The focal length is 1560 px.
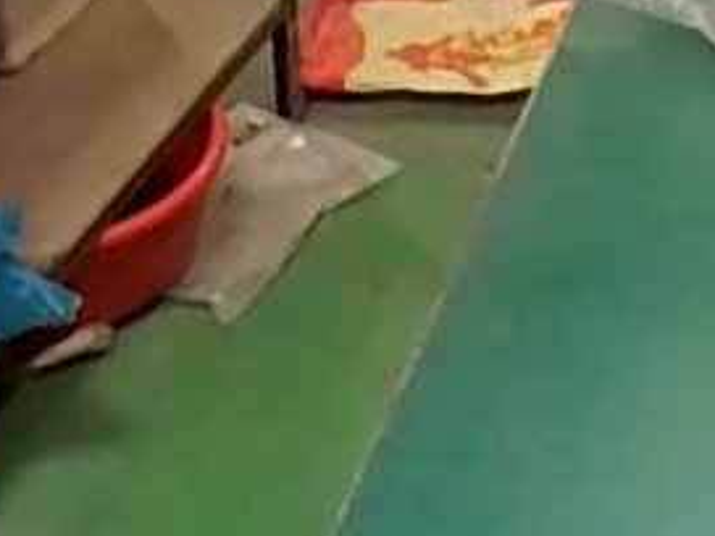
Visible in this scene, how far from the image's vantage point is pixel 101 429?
157.9 centimetres

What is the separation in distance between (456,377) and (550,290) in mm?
65

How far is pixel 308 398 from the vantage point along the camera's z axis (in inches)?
60.29

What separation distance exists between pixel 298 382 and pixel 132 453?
0.577ft

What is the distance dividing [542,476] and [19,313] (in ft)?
2.865

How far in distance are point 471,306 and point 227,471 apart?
913 millimetres

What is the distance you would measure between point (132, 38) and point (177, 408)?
0.482m

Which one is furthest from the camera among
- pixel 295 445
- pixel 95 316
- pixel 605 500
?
pixel 95 316

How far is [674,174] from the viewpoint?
0.671 m

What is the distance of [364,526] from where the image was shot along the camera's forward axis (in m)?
0.517

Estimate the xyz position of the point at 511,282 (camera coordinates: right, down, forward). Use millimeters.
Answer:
(61, 6, 619)

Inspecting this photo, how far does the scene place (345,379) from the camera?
1.532m

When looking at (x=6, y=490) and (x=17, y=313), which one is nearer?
(x=17, y=313)

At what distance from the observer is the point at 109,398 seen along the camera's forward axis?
5.285ft

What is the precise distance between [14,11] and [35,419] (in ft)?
1.404

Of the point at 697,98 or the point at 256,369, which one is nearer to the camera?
the point at 697,98

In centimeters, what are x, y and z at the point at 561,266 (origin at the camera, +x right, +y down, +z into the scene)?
(8.1, -0.1, 62.4)

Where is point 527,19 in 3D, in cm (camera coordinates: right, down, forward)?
(22.1, -32.4, 203.1)

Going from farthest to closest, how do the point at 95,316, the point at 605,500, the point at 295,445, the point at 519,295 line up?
the point at 95,316
the point at 295,445
the point at 519,295
the point at 605,500

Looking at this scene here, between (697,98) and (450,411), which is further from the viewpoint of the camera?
(697,98)

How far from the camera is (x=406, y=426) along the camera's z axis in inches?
21.86

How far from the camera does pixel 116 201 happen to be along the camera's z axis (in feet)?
5.209

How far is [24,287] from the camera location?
4.404 ft
